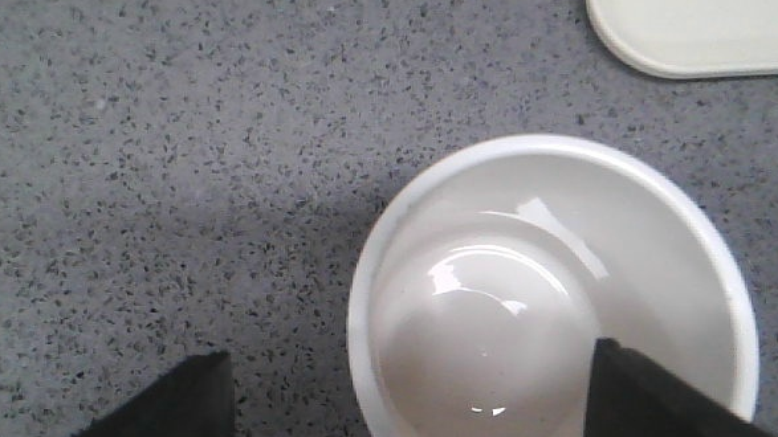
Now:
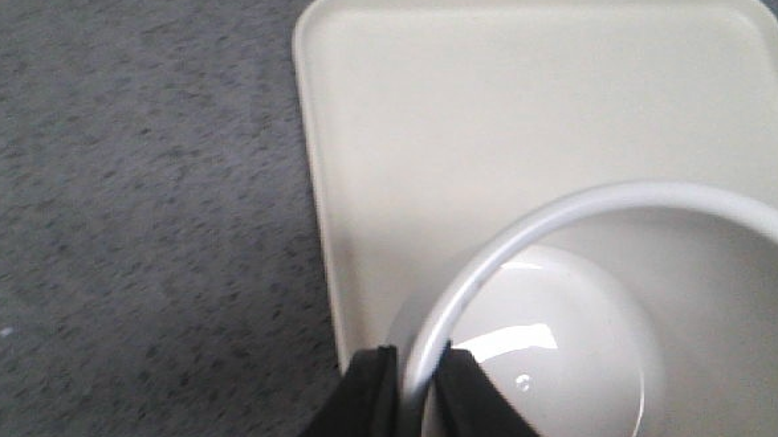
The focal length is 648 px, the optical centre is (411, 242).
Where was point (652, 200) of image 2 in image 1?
moved
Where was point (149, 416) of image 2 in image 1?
[388, 42]
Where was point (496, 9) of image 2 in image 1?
out of view
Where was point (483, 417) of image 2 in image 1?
on the gripper
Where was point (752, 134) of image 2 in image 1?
out of view
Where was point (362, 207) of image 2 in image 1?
out of view
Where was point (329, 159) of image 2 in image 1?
out of view
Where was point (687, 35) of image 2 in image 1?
out of view
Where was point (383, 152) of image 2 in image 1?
out of view
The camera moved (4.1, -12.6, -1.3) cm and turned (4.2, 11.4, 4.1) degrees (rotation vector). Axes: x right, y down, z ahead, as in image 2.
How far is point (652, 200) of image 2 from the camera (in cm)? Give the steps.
Same point in image 1: it moved, so can't triangulate
Depth ≈ 11.6 cm
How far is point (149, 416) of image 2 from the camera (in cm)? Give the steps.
Same point in image 1: (388, 42)
Lens distortion: small
Corrected for the turn = (388, 42) rotated by (-4.2, -11.4, -4.1) degrees = (245, 95)
Shift in y = 95 − 416 = -321 px
Pixels from centre = 95 − 242 = -147 px
Depth = (focal length × move down − pixels from centre × move ahead) / shift = (648 × (-12.6) − (-147) × (-1.3)) / (-321) = (-8164.8 − 191.1) / (-321) = -8355.9 / (-321) = 26.0 cm
